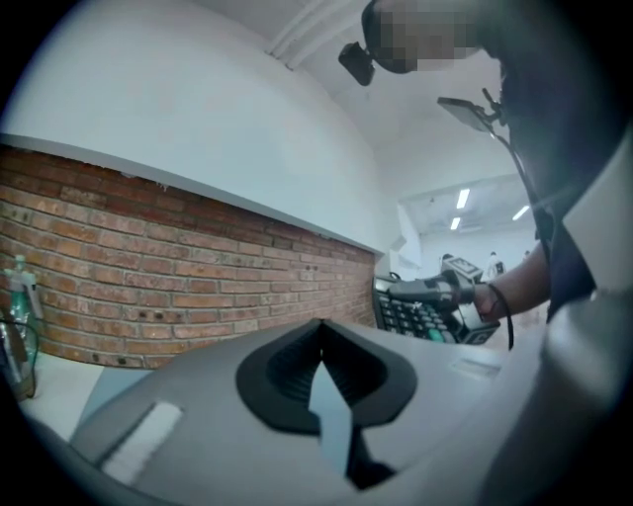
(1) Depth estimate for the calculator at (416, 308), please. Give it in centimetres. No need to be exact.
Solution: Looking through the camera, the calculator at (416, 308) is about 21cm away.
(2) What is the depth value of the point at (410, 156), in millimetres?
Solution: The point at (410, 156) has a depth from the camera of 1759mm.
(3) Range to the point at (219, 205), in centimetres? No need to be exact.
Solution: Seen from the camera, the point at (219, 205) lies at a depth of 54cm.
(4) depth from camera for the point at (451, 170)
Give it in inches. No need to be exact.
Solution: In camera coordinates, the point at (451, 170) has a depth of 55in.
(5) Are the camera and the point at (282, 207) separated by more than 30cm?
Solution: yes
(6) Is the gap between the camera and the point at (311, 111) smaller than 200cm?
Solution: yes
